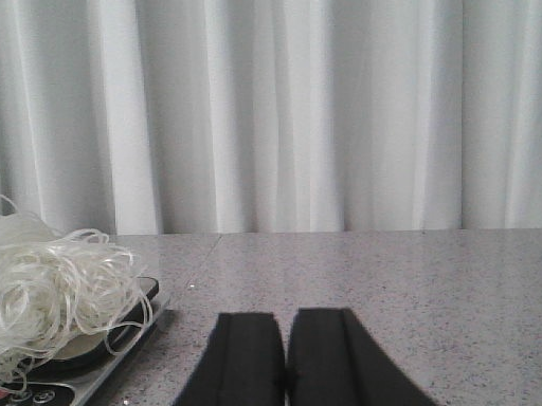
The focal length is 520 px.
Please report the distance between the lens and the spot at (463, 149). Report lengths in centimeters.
approx. 70.8 centimeters

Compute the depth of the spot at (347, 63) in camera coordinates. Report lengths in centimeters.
approx. 69.4 centimeters

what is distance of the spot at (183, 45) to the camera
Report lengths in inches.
approx. 28.3 inches

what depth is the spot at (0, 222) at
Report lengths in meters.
approx. 0.369 meters

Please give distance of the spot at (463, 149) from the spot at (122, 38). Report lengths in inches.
approx. 18.9 inches

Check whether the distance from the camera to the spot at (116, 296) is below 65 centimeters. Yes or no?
yes

